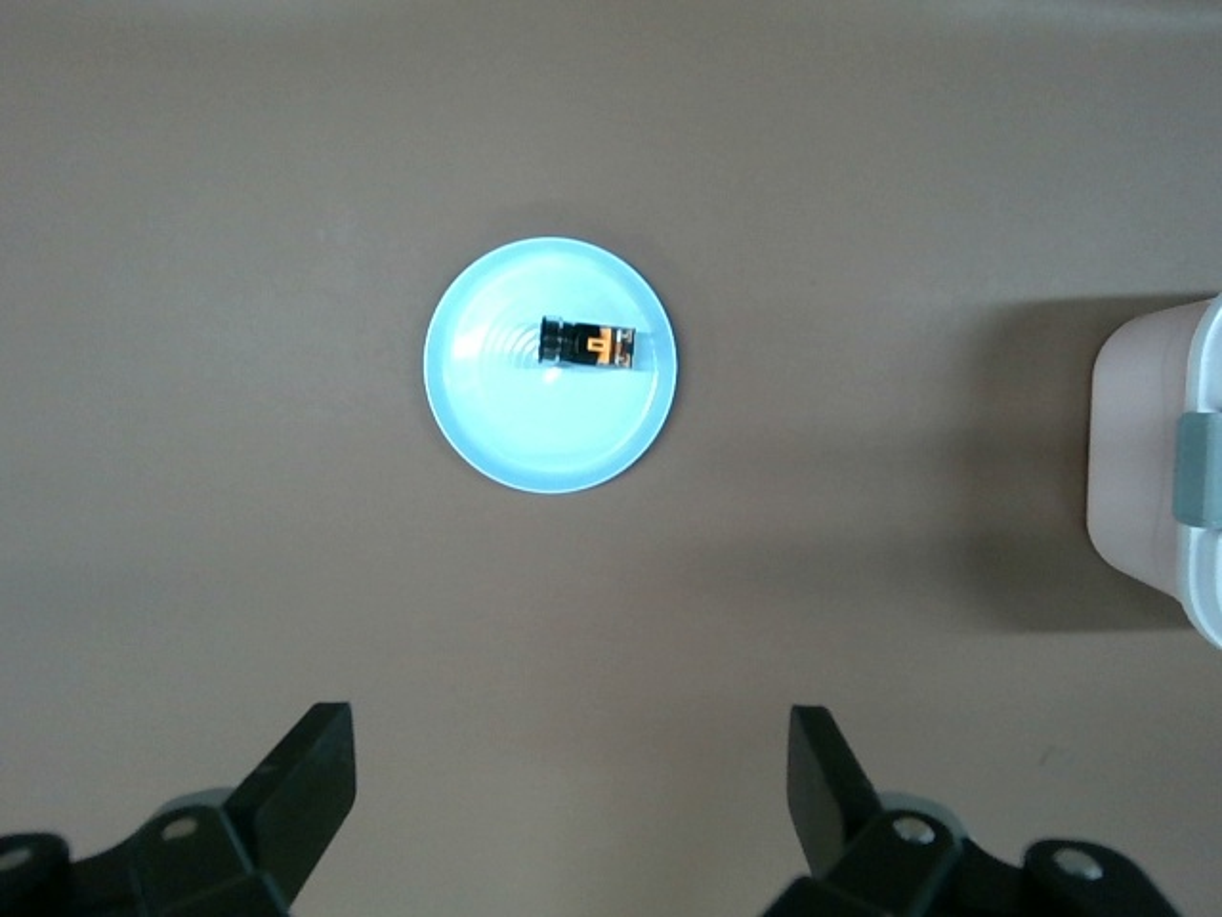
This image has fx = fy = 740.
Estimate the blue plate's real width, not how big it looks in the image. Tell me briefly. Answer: Just about 18.6 centimeters.
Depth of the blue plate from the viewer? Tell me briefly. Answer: Looks like 55.8 centimeters.
